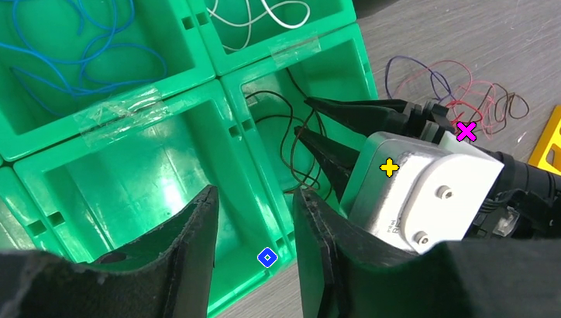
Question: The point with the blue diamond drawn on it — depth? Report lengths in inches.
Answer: 10.6 inches.

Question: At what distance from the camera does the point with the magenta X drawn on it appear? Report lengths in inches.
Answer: 18.3 inches.

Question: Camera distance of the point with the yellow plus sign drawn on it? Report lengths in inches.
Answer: 4.8 inches.

